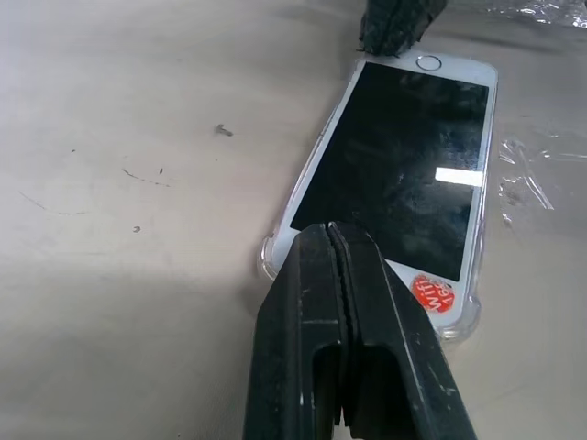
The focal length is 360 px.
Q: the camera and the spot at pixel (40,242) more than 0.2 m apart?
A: no
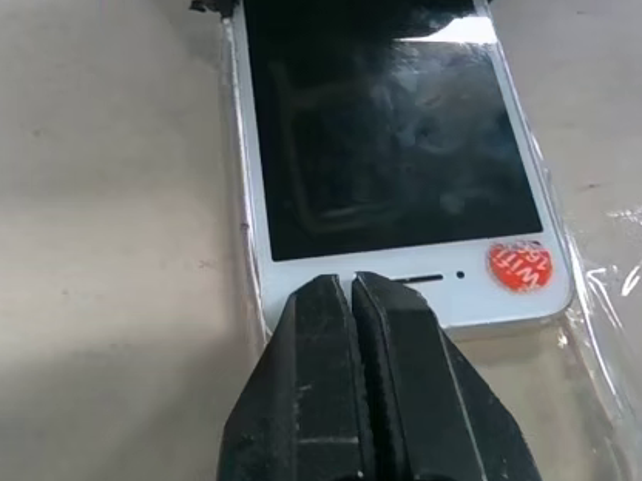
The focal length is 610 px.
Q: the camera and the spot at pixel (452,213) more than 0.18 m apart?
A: no
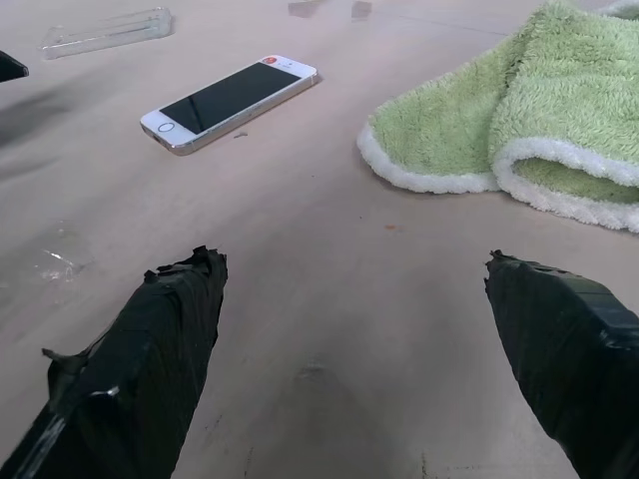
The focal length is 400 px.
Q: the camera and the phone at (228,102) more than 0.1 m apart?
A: yes
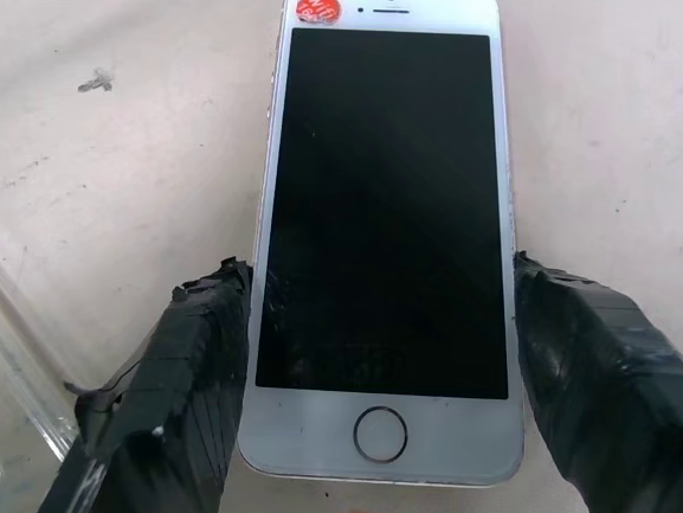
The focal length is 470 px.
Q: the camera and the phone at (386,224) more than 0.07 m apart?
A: yes
